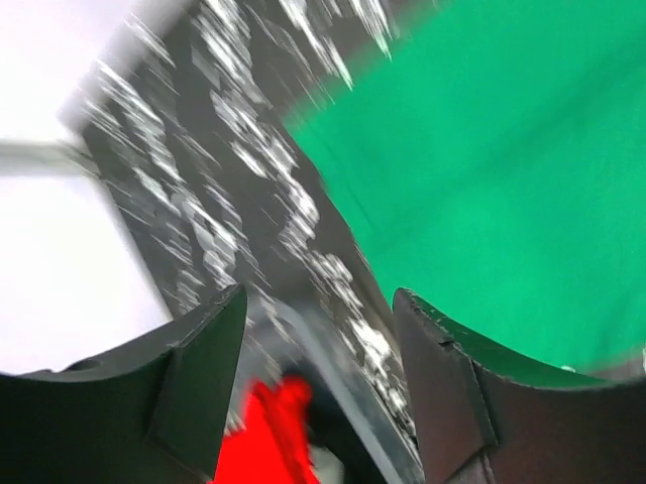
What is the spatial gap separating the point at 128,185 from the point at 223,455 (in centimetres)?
33.4

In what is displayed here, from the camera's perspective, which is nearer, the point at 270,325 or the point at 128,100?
the point at 270,325

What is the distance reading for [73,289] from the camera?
47.4 centimetres

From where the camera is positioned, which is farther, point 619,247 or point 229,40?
point 229,40

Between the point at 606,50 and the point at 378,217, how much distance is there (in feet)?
0.66

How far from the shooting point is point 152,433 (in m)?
0.07

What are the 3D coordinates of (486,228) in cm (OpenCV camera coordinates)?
(13.1, -1.4, 31.9)

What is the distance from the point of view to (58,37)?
0.40m

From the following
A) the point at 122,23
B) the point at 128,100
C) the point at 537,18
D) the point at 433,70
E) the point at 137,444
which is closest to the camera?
the point at 137,444

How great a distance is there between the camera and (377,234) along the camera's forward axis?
358 millimetres

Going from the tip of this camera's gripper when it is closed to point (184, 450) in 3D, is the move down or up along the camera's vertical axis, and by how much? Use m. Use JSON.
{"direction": "down", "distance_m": 0.026}

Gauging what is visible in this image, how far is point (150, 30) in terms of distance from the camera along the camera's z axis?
0.42m

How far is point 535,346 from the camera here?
320 millimetres

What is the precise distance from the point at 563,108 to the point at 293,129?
0.22 m

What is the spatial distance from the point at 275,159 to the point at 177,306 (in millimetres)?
226

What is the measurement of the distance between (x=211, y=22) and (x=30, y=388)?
0.43m

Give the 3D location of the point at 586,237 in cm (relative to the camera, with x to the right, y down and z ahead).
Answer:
(19.6, -0.6, 29.0)

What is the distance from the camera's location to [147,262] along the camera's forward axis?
0.49 meters

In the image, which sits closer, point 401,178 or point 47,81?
point 401,178

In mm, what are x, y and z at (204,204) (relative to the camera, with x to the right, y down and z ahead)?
(-132, -46, 434)

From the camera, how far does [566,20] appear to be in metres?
0.27

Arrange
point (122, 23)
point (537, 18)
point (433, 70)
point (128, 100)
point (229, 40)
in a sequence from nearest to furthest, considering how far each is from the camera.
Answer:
point (537, 18) → point (433, 70) → point (229, 40) → point (122, 23) → point (128, 100)

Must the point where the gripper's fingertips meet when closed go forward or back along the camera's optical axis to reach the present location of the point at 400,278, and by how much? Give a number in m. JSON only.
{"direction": "forward", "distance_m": 0.207}

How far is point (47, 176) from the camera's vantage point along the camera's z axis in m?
0.51

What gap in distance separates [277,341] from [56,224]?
32.4 cm

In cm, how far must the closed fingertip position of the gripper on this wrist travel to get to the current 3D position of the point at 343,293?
23.7

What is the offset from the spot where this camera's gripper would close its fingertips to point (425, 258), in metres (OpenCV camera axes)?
(0.090, -0.008, 0.194)
